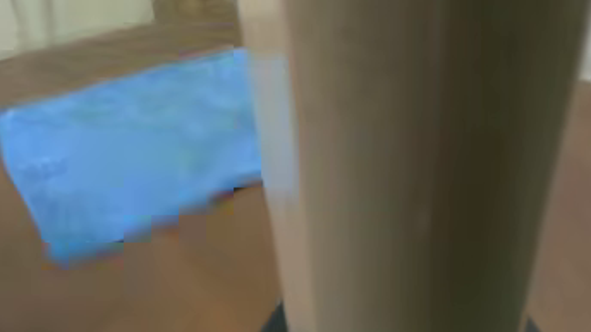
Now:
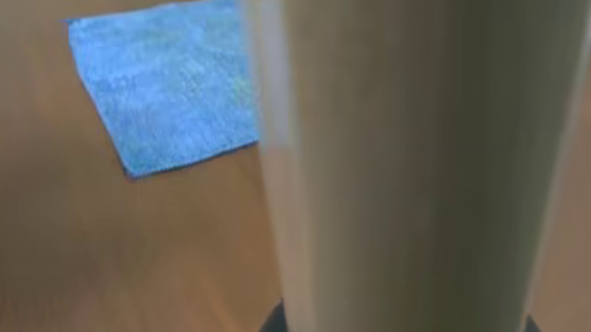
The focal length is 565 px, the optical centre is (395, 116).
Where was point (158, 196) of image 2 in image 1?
[88, 280]
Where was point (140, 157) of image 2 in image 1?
[69, 243]
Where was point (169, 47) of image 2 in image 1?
[102, 125]
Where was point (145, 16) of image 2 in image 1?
[78, 98]
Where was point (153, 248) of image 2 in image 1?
out of view
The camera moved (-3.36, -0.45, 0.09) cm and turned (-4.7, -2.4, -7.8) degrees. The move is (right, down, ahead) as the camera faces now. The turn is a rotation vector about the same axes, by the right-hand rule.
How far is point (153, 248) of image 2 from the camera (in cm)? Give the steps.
In image 1: out of view, so can't triangulate
Depth by eye ≈ 31.7 cm
